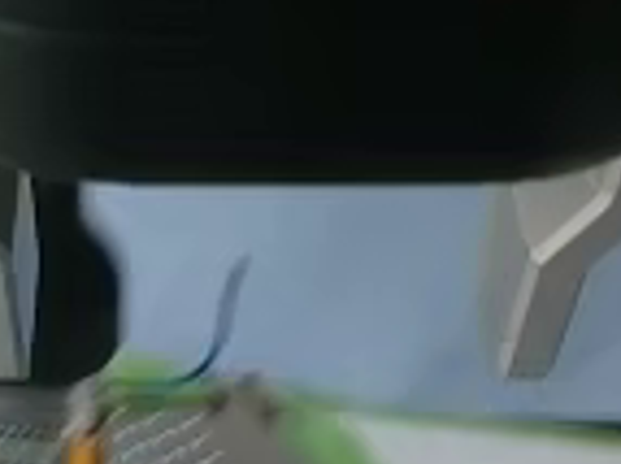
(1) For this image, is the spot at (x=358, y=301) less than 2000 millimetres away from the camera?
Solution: Yep
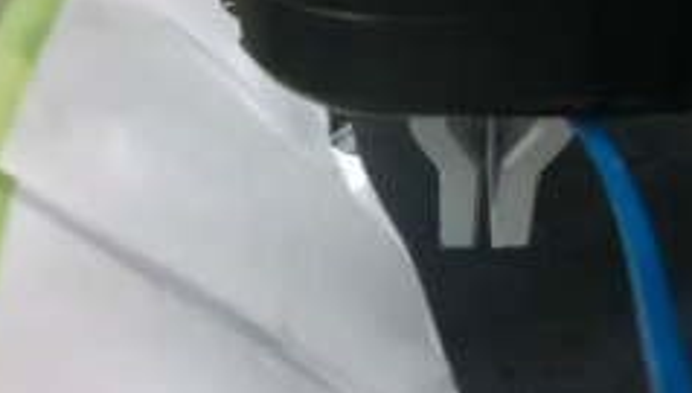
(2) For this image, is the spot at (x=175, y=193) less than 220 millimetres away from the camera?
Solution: Nope
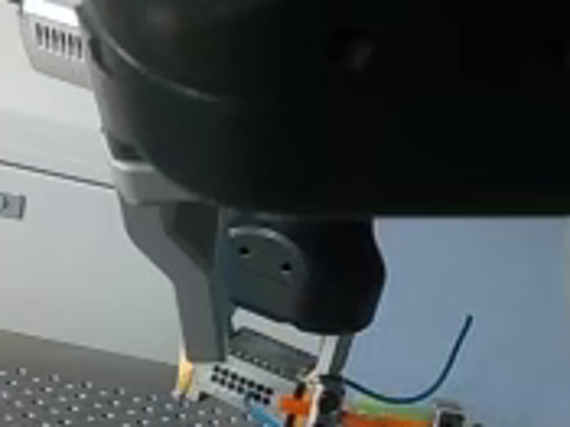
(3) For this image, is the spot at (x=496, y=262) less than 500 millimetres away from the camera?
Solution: Nope
